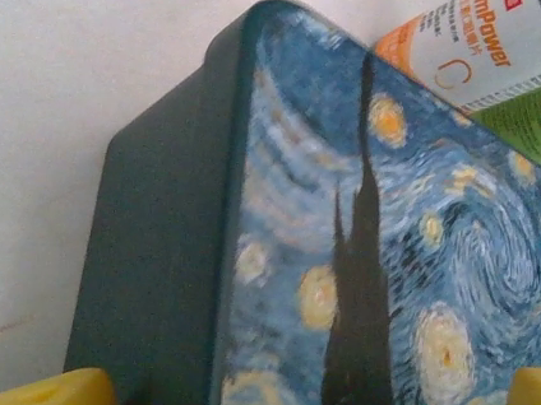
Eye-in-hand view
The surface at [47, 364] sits thirteen centimetres from the camera.
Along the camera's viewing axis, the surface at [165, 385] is eight centimetres out.
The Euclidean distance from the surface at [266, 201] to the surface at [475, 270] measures six centimetres.
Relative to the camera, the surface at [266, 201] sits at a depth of nine centimetres.
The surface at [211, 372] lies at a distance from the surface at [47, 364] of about eight centimetres.
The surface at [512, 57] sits nineteen centimetres from the camera.
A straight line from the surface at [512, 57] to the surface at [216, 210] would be sixteen centimetres long.
